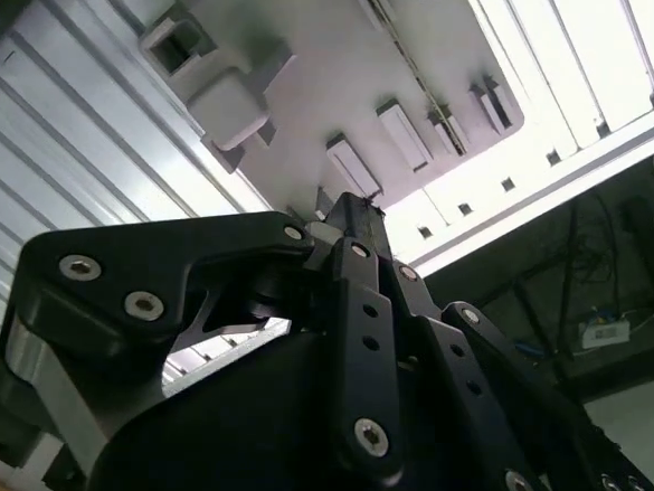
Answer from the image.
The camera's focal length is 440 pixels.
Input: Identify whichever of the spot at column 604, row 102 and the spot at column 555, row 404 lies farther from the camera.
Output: The spot at column 604, row 102.
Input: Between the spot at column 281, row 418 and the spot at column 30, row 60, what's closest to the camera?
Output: The spot at column 281, row 418.
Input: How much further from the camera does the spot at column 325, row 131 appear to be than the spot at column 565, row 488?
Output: 260 millimetres.
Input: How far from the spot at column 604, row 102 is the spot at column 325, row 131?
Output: 211 millimetres.
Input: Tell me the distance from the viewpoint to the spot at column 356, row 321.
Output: 87 millimetres.
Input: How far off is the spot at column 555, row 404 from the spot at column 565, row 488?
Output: 18 millimetres.
